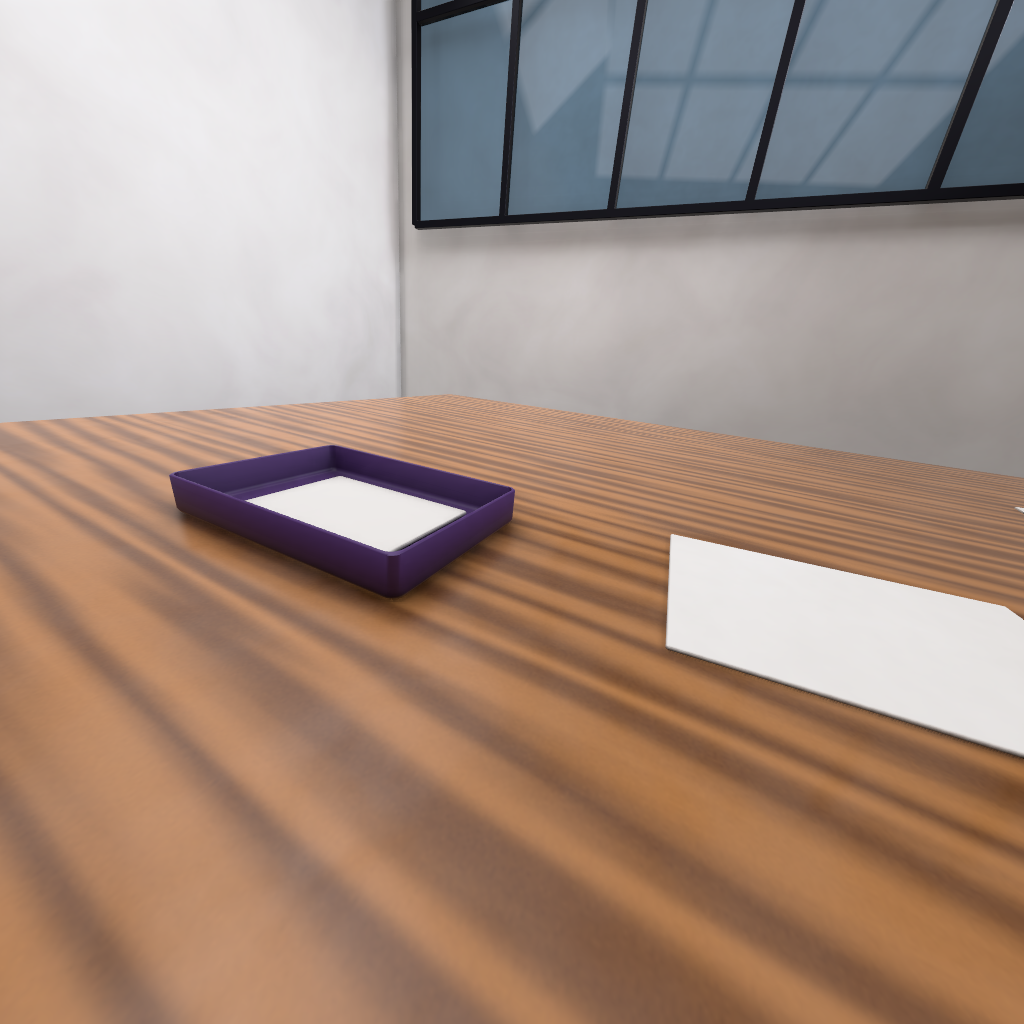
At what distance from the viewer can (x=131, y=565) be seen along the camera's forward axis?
230 millimetres

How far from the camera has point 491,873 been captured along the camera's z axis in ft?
0.356

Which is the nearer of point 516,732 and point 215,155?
point 516,732

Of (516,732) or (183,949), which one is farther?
(516,732)

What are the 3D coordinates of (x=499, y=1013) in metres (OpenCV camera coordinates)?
(-0.003, 0.109, 0.086)

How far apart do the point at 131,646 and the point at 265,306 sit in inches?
61.11

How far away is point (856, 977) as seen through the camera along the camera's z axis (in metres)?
0.096

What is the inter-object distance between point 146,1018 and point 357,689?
88mm

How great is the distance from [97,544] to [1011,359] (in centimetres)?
186.8

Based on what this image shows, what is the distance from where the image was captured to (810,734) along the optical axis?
0.161 meters

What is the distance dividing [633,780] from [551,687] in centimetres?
4.6

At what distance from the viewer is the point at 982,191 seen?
96.5cm

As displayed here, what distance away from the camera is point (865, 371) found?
1.210 meters

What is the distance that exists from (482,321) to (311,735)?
5.969 feet

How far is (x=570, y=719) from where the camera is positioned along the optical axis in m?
0.158

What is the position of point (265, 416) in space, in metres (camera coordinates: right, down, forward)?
(-0.425, -0.165, 0.680)

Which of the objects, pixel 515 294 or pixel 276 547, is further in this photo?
pixel 515 294

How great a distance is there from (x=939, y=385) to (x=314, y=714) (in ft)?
5.623

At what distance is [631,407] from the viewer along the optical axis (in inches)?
60.80

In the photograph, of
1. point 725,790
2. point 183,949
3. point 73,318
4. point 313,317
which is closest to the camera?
point 183,949

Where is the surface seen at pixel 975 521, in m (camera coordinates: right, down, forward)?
(0.550, 0.011, 0.468)

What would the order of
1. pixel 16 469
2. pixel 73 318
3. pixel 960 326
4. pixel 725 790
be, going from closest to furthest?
pixel 725 790 < pixel 16 469 < pixel 73 318 < pixel 960 326

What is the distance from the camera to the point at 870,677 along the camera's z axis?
192mm
